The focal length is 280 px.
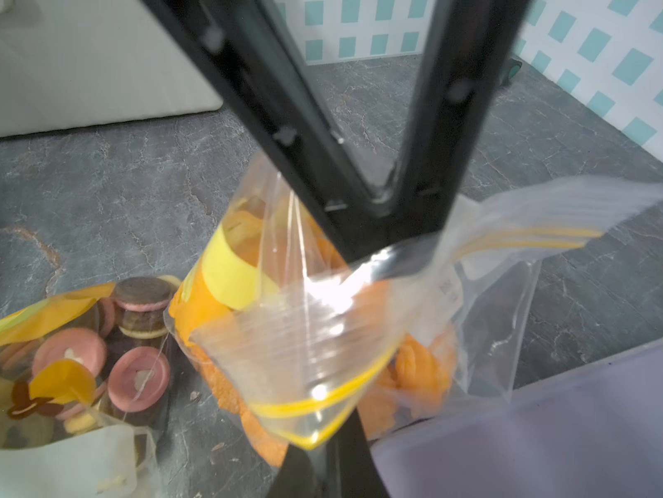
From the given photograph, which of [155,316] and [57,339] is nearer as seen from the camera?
[57,339]

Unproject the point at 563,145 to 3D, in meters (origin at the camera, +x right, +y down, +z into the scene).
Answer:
(0.268, -0.112, 0.328)

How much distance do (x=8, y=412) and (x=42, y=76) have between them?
0.291 m

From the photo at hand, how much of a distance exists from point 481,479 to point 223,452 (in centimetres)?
14.4

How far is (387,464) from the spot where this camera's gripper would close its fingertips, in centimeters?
9.7

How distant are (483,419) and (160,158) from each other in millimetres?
347

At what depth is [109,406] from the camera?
0.137 metres

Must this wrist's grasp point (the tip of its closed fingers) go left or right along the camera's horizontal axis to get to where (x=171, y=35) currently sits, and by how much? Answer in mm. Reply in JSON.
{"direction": "left", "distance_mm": 22}

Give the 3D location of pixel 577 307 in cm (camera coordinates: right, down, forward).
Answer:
(18.8, 4.1, 22.0)

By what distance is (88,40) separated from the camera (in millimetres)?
236

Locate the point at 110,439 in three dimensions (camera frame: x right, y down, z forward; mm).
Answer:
(-86, 69, 107)

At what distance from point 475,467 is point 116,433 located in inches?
7.07

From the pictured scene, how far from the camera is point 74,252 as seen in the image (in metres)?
0.221

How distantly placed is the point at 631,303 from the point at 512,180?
0.134m

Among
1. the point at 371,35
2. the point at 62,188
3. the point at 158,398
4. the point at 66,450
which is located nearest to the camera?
the point at 66,450

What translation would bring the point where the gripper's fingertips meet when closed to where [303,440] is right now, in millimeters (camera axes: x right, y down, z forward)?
(-4, -6, -29)

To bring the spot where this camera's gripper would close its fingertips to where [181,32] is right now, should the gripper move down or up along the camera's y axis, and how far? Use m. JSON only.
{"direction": "up", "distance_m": 0.079}

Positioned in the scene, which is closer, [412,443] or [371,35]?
[412,443]

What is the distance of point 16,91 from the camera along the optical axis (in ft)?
0.821

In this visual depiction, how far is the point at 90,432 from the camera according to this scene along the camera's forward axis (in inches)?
4.21

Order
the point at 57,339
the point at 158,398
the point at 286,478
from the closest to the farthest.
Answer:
the point at 286,478 → the point at 57,339 → the point at 158,398

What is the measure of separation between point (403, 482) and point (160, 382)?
144 mm

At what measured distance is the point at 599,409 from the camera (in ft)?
0.594

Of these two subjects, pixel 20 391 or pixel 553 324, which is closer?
pixel 20 391

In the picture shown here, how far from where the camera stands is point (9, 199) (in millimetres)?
246

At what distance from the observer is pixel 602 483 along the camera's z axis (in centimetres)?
16.1

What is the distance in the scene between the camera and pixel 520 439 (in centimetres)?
17.0
